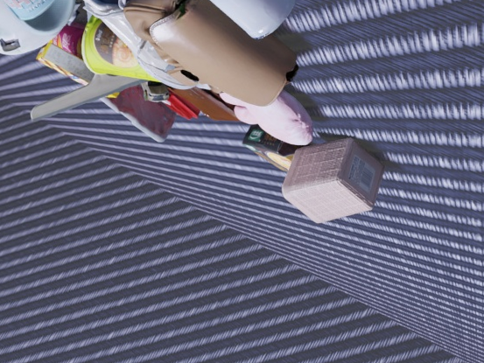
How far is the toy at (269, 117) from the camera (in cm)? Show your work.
Endpoints: (219, 93), (312, 140)
Actual size ≈ 14.7 cm
Apparent size = sqrt((312 - 219)^2 + (140 - 93)^2) = 104 px
Focal length ≈ 800 px
Distance from the camera = focal length * actual size / apparent size = 800 * 14.7 / 104 = 113.1 cm
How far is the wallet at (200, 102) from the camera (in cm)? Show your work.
Endpoints: (170, 88), (238, 120)
Actual size ≈ 12.5 cm
Apparent size = sqrt((238 - 170)^2 + (120 - 88)^2) = 75 px
Distance from the camera = focal length * actual size / apparent size = 800 * 12.5 / 75 = 133.3 cm
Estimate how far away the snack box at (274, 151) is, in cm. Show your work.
Endpoints: (244, 136), (292, 159)
Actual size ≈ 8.8 cm
Apparent size = sqrt((292 - 244)^2 + (159 - 136)^2) = 53 px
Distance from the camera = focal length * actual size / apparent size = 800 * 8.8 / 53 = 132.8 cm
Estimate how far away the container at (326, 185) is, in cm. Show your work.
Endpoints: (284, 180), (381, 180)
Actual size ≈ 13.9 cm
Apparent size = 381 - 284 = 97 px
Distance from the camera = focal length * actual size / apparent size = 800 * 13.9 / 97 = 114.6 cm
